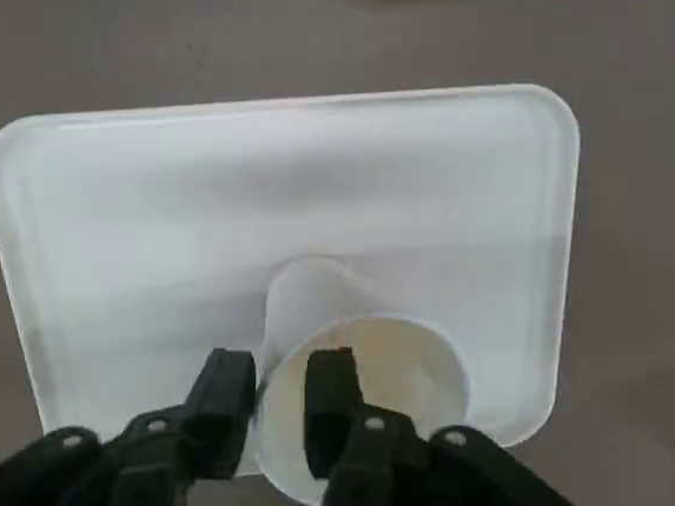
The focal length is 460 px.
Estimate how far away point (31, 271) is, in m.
0.244
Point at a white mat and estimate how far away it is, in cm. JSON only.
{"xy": [144, 237], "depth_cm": 24.4}
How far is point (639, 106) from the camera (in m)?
0.245
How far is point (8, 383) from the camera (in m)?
0.263
